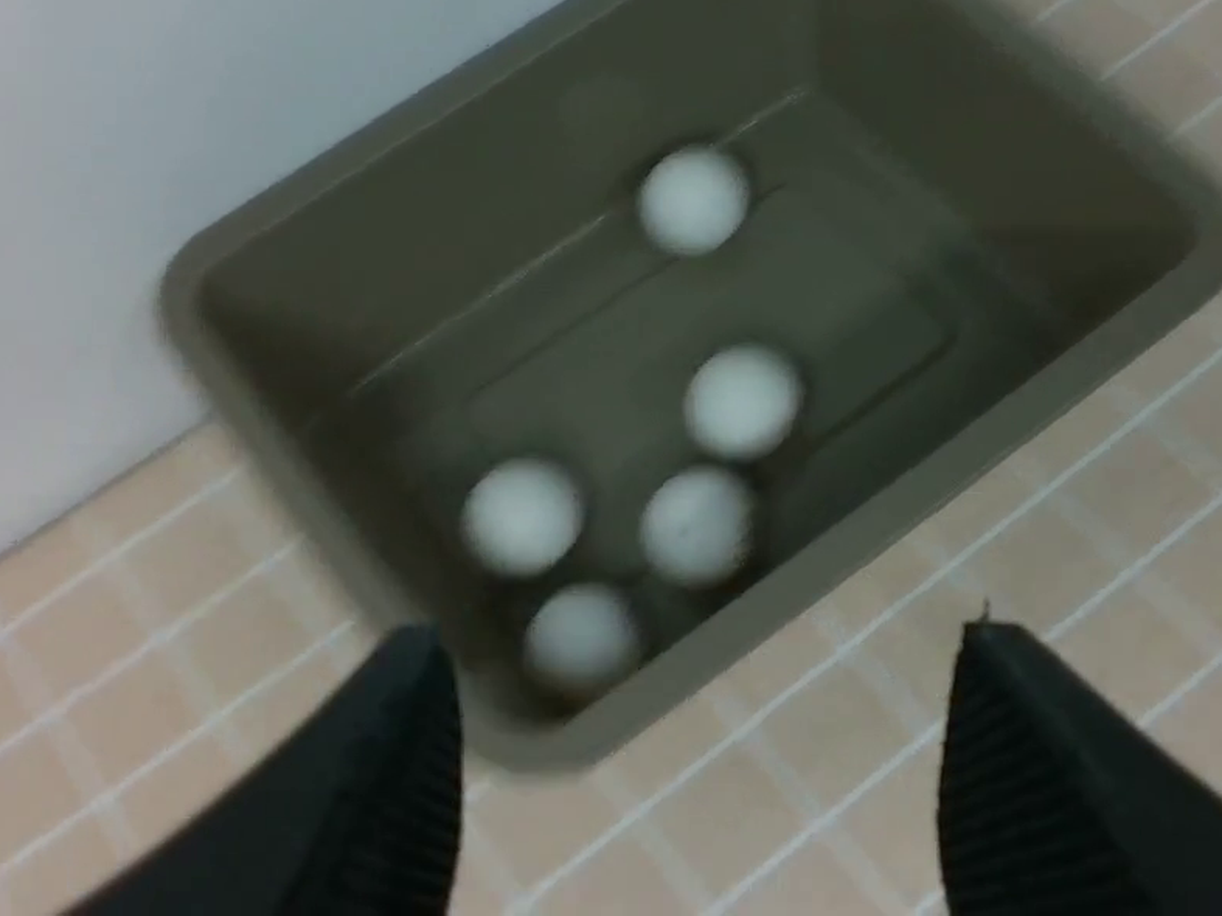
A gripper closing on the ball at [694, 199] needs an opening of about 0.044 m.
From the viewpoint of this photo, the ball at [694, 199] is 0.532 m away.
